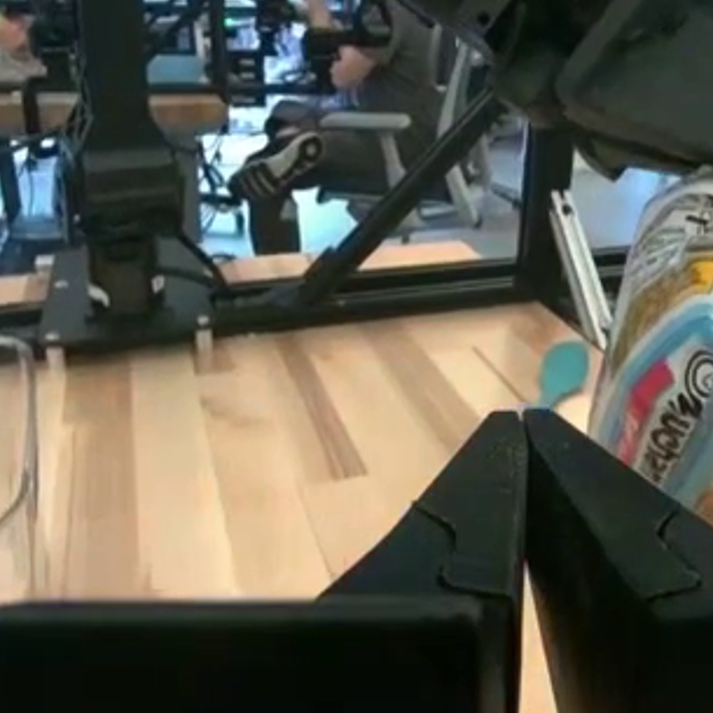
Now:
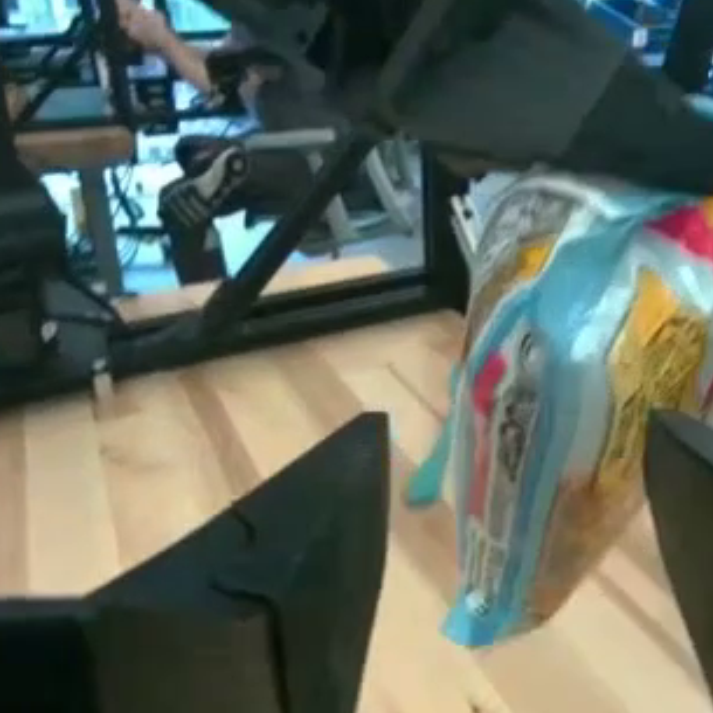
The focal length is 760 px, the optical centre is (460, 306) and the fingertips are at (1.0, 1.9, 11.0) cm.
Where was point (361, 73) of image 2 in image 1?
[537, 58]
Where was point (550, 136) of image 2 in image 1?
out of view
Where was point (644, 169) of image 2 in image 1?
out of view
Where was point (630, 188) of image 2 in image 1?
out of view
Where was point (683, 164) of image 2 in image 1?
out of view
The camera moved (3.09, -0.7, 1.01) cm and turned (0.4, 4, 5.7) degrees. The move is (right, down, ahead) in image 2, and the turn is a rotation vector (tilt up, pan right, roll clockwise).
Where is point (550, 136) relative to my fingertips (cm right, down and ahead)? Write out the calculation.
Match in image 1: out of view, so can't triangulate
Estimated depth: about 16.9 cm
Right of the camera = (x - centre x) * depth / focal length = (550 - 460) * 16.9 / 760 = 2.0 cm
Down from the camera = (y - centre y) * depth / focal length = (136 - 306) * 16.9 / 760 = -3.8 cm
From the fingertips = (right, down, depth) - fingertips = (2.0, -3.8, 16.9) - (1.0, 1.9, 11.0) = (1.0, -5.7, 5.9) cm
Between the fingers? no
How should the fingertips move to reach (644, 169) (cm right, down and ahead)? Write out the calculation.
Match in image 1: out of view, so can't triangulate
Estimated depth: about 16.7 cm
Right of the camera = (x - centre x) * depth / focal length = (644 - 460) * 16.7 / 760 = 4.0 cm
Down from the camera = (y - centre y) * depth / focal length = (169 - 306) * 16.7 / 760 = -3.0 cm
From the fingertips = (right, down, depth) - fingertips = (4.0, -3.0, 16.7) - (1.0, 1.9, 11.0) = (3.0, -4.9, 5.7) cm
Between the fingers? no
